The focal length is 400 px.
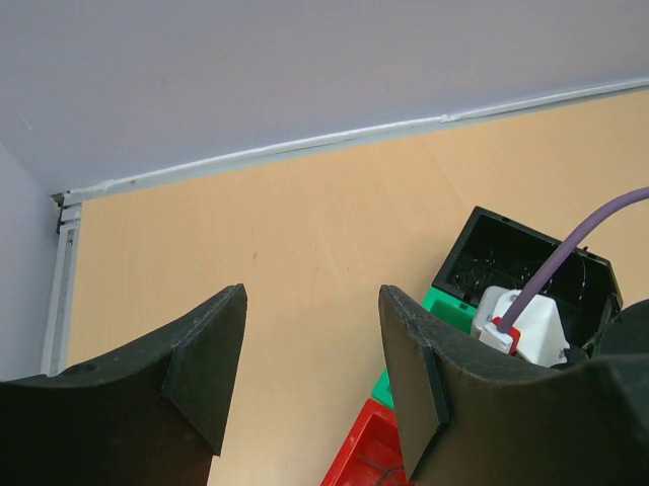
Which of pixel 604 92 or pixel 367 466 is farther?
pixel 604 92

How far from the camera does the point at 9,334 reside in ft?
1.34

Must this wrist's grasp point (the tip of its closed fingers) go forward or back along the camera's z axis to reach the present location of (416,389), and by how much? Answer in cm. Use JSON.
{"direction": "back", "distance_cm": 5.8}

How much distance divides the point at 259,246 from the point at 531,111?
1.659 feet

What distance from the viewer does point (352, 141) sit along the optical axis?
61.6cm

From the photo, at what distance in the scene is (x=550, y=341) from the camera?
26.0cm

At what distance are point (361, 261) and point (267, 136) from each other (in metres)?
0.25

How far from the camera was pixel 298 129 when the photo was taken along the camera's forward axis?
1.961 feet

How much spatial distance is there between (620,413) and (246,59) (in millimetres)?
537

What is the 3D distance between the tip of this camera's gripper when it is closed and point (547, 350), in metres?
0.19

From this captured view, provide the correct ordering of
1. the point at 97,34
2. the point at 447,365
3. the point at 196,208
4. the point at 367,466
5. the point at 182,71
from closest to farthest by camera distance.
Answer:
the point at 447,365, the point at 367,466, the point at 97,34, the point at 182,71, the point at 196,208

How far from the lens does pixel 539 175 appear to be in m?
0.56

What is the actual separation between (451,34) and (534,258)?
32.5 cm

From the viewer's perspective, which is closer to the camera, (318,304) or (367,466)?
(367,466)

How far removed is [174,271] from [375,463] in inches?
12.25

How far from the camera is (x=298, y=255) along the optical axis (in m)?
0.49

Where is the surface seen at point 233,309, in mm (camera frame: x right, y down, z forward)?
(-31, 20, 131)

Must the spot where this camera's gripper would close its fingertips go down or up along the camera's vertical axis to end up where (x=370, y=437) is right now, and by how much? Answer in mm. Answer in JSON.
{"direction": "down", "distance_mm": 151}

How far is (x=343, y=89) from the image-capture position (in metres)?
0.56

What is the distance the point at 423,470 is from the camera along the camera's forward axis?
0.289 ft

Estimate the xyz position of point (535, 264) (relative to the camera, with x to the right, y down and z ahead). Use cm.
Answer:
(22.9, 1.8, 43.3)

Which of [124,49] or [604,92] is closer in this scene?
[124,49]

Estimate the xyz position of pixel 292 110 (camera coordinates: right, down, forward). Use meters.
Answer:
(-0.050, -0.198, 0.569)

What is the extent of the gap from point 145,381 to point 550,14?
2.258ft

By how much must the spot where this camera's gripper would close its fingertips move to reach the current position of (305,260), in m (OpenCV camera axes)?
(-0.021, -0.001, 0.340)

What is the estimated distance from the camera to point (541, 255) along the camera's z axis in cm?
42.4

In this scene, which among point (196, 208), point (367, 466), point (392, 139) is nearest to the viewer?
point (367, 466)
